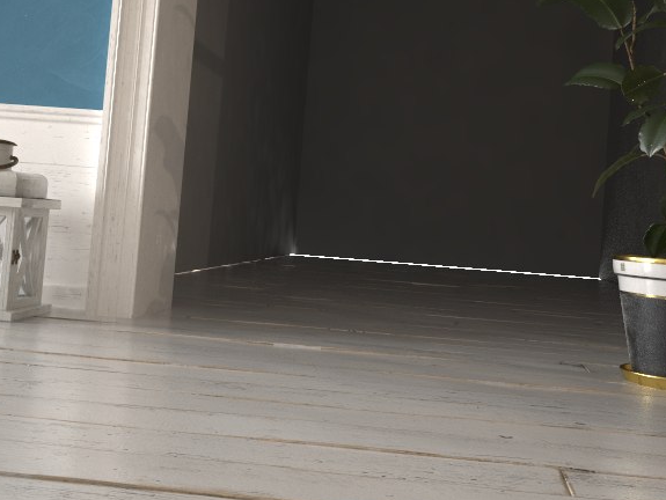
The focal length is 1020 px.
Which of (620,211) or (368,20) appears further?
(368,20)

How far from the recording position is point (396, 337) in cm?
301

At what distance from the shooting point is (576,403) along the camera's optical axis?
2.06 meters

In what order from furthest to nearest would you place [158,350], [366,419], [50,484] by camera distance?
[158,350] > [366,419] > [50,484]

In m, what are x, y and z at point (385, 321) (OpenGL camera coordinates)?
(0.18, -0.24, -3.47)

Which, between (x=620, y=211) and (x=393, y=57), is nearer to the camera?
(x=620, y=211)

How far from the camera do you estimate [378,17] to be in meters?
8.91

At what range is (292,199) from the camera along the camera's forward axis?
8694 mm

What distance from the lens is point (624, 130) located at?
25.6 feet

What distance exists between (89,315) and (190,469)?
1.75m

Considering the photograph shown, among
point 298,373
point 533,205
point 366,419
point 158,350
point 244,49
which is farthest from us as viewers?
point 533,205

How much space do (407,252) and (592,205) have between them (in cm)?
164

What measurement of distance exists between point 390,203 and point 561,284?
2198mm

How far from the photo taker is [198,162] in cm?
538

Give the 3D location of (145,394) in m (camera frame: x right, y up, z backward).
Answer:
(-0.33, -0.25, -1.82)

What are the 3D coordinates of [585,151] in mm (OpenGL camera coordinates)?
(2174, 851, -8732)

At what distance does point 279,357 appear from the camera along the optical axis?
7.92ft

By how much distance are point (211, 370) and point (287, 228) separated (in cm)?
645

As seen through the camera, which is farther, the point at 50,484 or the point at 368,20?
the point at 368,20

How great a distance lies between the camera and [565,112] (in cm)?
874

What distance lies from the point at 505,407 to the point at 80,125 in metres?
1.66

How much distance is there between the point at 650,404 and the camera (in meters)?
2.13

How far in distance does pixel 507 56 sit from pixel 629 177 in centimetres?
186
